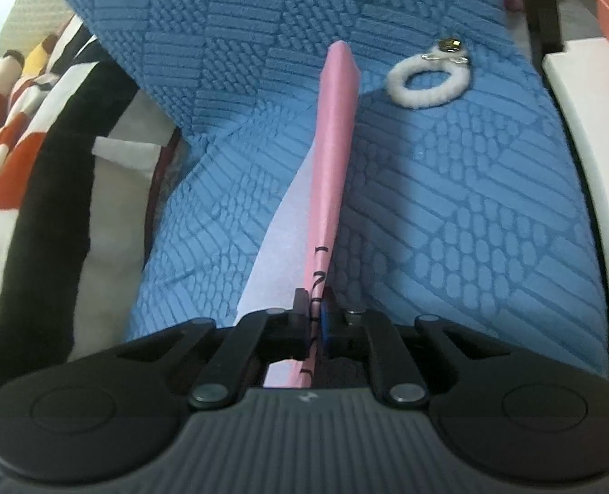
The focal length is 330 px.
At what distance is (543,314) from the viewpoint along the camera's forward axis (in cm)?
12.7

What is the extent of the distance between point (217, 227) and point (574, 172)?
0.263m

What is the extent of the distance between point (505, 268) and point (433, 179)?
70 mm

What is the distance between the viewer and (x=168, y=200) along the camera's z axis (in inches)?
12.96

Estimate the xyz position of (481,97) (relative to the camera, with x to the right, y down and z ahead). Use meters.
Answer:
(0.120, -0.099, 0.189)

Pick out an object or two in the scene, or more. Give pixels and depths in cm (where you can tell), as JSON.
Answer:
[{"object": "blue textured cover", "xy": [463, 207], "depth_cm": 16.9}, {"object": "white fluffy ring", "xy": [429, 85]}, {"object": "pink bag", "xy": [334, 153], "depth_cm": 14.6}]

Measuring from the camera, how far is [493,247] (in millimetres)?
154

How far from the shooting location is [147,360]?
70 mm

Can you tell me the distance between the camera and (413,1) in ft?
0.626

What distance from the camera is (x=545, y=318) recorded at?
125 millimetres

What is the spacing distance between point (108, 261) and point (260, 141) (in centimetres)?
18.8

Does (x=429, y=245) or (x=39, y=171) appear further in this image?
(x=39, y=171)

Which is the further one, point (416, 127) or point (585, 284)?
point (416, 127)

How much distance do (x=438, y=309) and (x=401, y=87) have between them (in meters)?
0.162

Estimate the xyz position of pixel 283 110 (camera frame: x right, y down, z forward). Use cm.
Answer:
(-2.0, -12.7, 29.5)

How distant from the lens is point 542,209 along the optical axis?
144mm

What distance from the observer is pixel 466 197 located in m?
0.171

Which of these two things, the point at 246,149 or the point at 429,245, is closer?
the point at 429,245
